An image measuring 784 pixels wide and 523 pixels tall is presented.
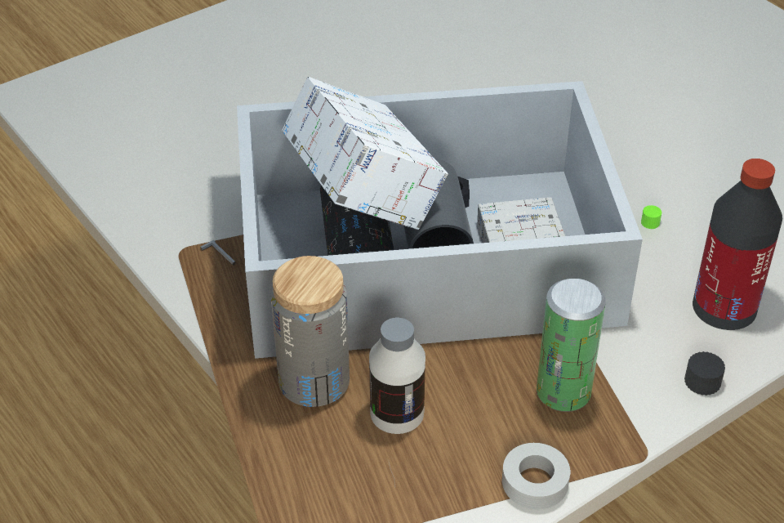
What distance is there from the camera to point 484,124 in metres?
1.450

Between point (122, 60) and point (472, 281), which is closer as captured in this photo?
point (472, 281)

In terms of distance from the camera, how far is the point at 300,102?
1.364m

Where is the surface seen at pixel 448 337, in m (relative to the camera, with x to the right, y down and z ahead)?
(0.057, 0.077, 1.317)

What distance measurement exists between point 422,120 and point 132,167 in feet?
1.148

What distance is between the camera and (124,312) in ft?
7.948

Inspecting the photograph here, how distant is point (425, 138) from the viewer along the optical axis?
4.769 feet

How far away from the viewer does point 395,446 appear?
4.012 feet

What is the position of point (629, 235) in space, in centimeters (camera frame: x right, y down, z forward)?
(22.8, -2.5, 125.7)

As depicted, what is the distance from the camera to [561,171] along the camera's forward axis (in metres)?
1.510

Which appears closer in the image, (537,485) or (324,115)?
(537,485)

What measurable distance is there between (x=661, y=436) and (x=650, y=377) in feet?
0.245

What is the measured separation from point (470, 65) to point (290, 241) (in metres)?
0.397

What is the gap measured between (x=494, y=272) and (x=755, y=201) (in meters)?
0.255

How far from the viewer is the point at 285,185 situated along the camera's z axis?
4.842 feet

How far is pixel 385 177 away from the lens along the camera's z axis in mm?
1253
